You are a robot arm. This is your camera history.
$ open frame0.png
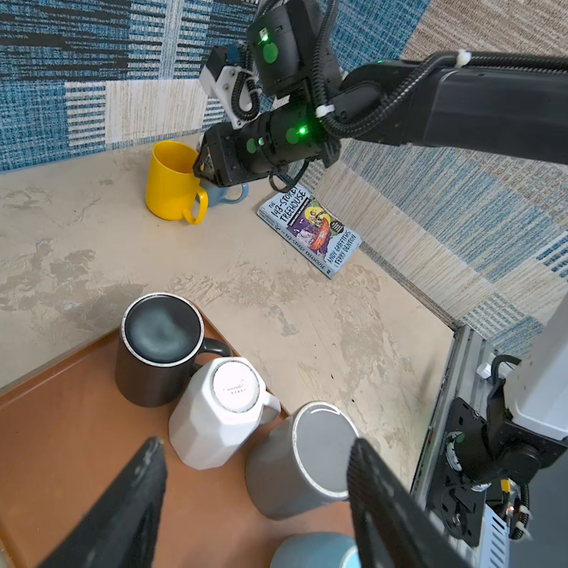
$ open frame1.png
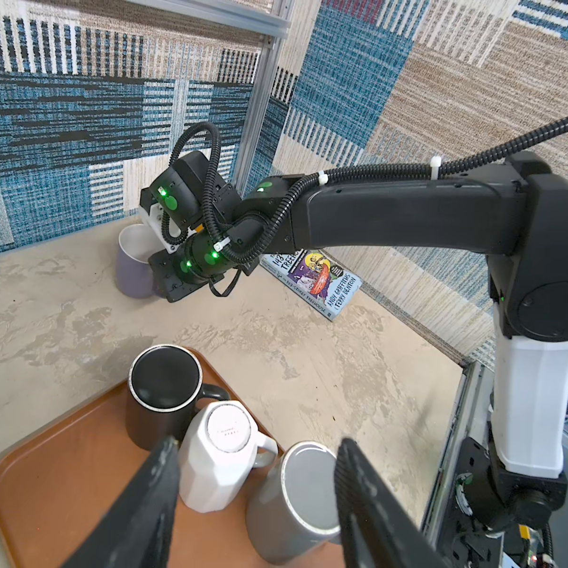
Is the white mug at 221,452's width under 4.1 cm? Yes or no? no
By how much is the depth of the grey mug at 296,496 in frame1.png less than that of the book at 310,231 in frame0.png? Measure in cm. 35.1 cm
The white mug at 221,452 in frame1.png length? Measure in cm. about 12.5 cm
